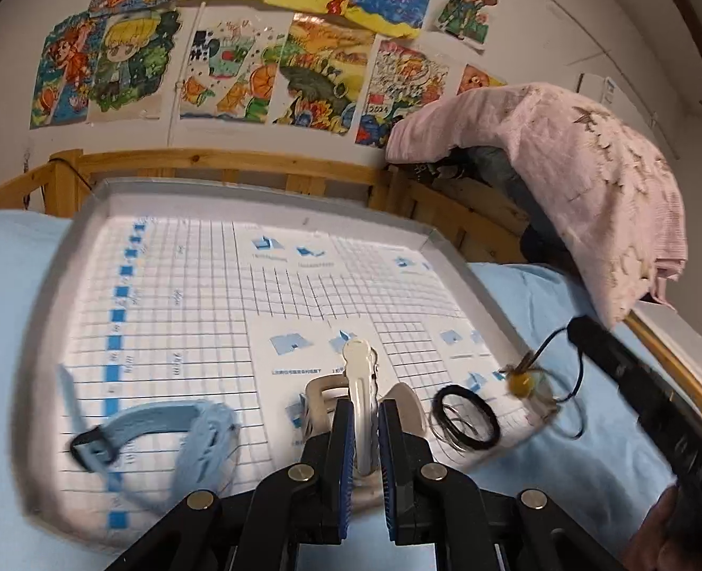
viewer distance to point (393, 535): 2 in
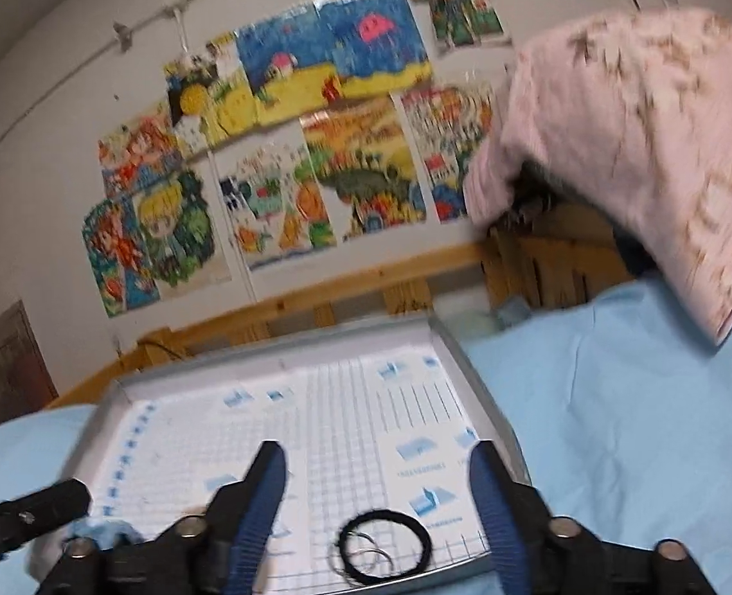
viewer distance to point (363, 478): 10 in
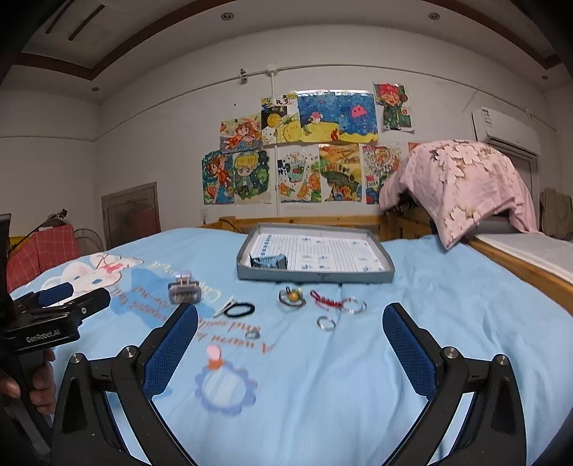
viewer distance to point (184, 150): 56 in
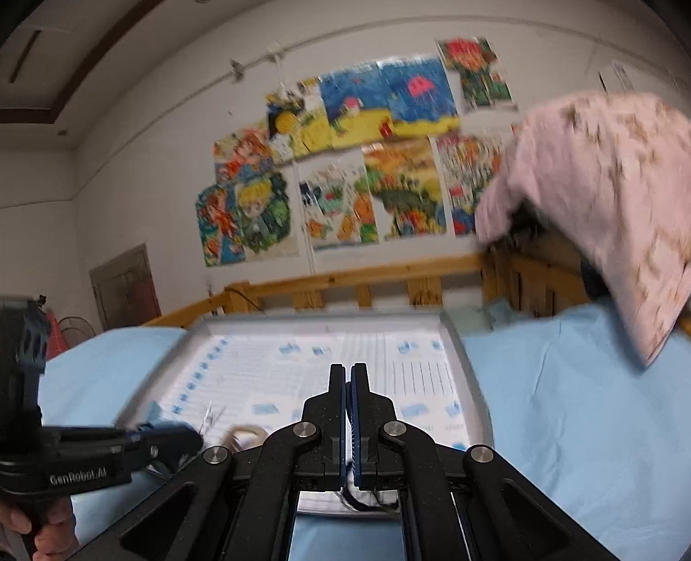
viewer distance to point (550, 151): 13 in
